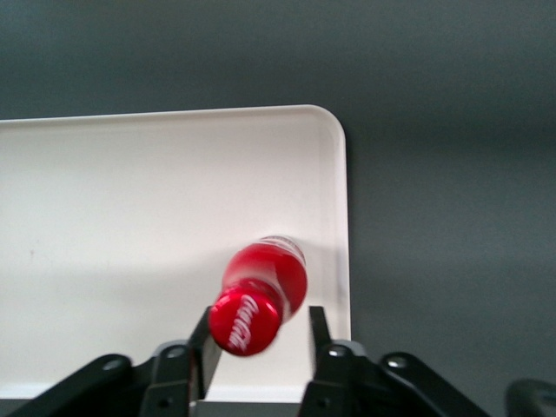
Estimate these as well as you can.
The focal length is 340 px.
[request] By how much does the camera's distance to the spot at pixel x=436, y=32 exceed its distance to the red coke bottle at x=265, y=277? Use centimeters.
[reply] 16.8
[request] For this image, determine the depth of the pale tray at x=130, y=216. Use centimeters.
[reply] 31.8
[request] What's the as-the-crow-flies distance from the red coke bottle at x=265, y=277 to the pale tray at x=130, y=216? Use centimeters.
[reply] 22.5
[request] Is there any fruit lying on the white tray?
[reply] No, there is no fruit on the tray.
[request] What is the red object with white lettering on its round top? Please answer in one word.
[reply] Bottle
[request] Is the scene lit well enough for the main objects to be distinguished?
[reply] Yes, the lighting is sufficient for the main objects to be distinguished clearly.
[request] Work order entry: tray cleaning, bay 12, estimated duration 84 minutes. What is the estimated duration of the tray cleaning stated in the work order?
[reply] The estimated duration of the tray cleaning is 84 minutes.
